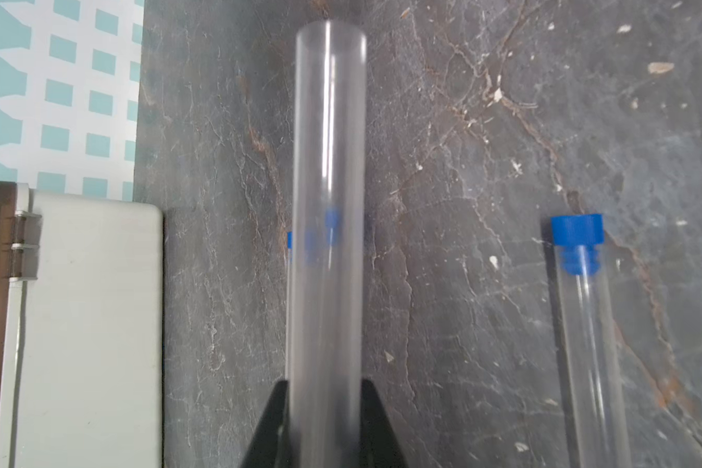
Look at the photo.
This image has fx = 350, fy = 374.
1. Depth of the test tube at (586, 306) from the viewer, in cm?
Around 13.3 cm.
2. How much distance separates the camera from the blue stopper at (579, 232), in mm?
About 126 mm from the camera.
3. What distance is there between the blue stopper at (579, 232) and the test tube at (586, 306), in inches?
approx 1.1 in
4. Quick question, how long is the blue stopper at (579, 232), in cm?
It measures roughly 2.0 cm.
